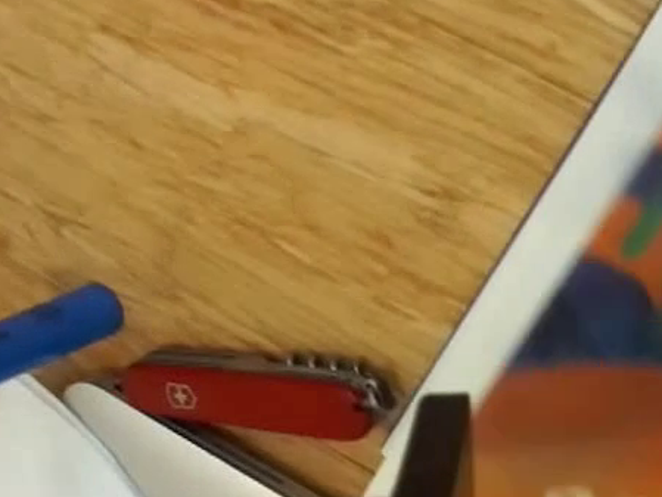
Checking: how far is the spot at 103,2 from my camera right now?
Approx. 34.8 cm
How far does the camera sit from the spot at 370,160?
Approx. 31.6 cm
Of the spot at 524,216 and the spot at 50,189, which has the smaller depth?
The spot at 524,216
